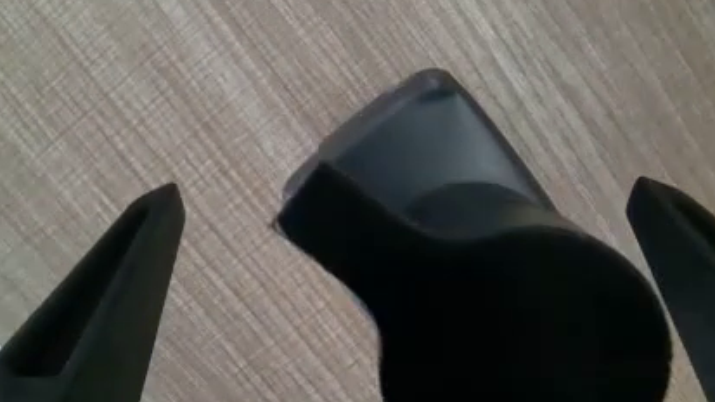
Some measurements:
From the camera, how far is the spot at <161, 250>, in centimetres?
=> 11.1
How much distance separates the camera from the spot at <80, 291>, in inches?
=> 3.4
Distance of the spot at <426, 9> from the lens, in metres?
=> 0.180
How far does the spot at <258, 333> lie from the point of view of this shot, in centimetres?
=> 19.4
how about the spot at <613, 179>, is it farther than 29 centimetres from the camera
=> No.
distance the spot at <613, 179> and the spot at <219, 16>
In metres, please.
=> 0.138
